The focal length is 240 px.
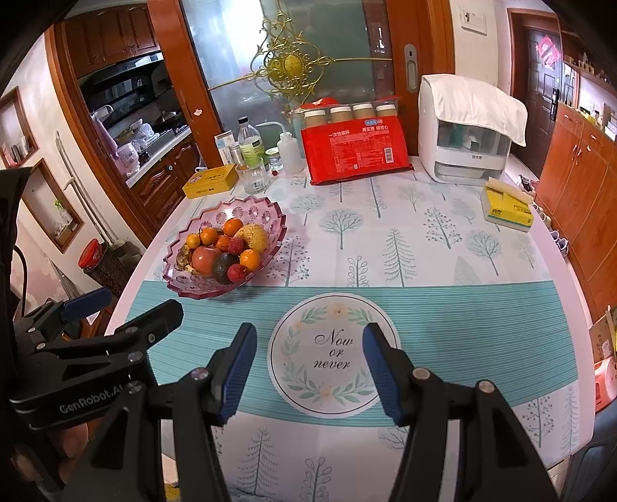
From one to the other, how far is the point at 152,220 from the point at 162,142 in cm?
63.7

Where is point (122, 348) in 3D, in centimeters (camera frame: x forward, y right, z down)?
(8.0, -8.8, 3.9)

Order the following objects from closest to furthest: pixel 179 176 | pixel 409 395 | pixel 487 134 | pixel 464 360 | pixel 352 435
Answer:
pixel 409 395 < pixel 352 435 < pixel 464 360 < pixel 487 134 < pixel 179 176

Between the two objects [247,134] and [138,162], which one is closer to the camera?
[247,134]

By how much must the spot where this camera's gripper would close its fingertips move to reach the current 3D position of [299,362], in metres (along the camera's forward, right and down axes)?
(0.209, -0.017, 0.109)

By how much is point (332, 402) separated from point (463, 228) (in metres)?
0.444

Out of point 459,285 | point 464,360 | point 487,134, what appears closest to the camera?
point 464,360

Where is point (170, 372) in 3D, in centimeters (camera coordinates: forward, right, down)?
(34.9, -25.8, 19.7)

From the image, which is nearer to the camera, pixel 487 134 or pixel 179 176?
pixel 487 134

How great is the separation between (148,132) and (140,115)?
0.553 meters

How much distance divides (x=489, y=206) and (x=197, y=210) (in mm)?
810

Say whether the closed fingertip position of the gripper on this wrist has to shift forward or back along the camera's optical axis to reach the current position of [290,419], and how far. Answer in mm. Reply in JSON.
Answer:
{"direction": "forward", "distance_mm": 155}

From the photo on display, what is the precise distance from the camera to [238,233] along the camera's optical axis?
1.456ft

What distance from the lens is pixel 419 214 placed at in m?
0.492

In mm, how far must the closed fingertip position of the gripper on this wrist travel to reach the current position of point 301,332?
251

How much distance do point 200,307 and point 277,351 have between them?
7.51 inches

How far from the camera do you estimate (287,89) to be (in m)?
0.590

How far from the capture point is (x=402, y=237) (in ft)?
1.500

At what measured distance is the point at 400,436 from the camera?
9.46 inches

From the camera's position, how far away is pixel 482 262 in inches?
15.05

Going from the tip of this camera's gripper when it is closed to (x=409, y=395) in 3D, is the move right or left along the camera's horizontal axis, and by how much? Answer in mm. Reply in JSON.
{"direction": "right", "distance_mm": 36}

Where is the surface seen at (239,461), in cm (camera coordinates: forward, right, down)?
(24.5, -10.3, 28.6)

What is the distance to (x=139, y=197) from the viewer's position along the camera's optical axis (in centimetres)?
118.9

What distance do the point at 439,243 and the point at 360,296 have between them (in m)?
0.209

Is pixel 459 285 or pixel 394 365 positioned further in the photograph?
pixel 459 285

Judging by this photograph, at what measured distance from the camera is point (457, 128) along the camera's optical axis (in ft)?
1.356

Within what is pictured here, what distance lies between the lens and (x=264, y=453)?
253mm
